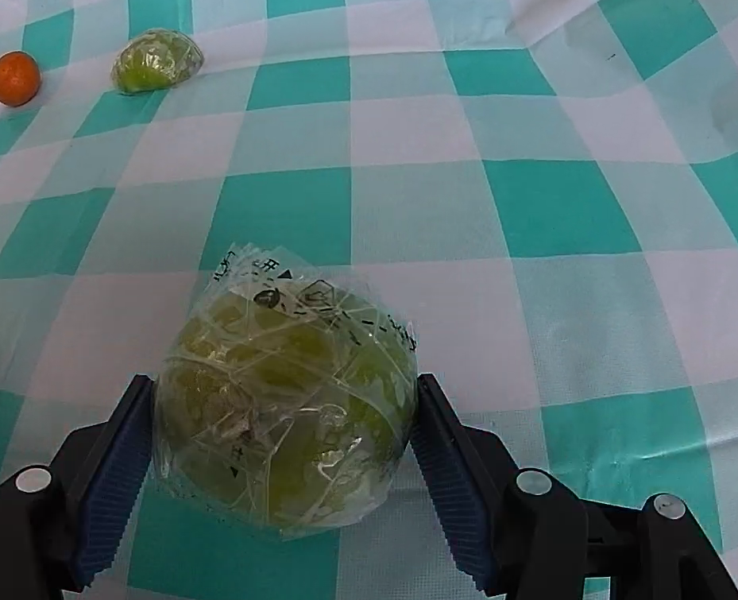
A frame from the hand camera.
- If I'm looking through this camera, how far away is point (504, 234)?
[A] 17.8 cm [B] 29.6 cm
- A
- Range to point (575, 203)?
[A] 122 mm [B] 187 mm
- B
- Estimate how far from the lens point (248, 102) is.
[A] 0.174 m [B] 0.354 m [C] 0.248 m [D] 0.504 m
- C
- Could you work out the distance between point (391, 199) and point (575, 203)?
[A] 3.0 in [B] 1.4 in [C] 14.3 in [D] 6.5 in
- A
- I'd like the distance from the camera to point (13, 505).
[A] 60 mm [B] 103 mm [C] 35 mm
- A
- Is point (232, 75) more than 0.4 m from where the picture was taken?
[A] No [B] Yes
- A
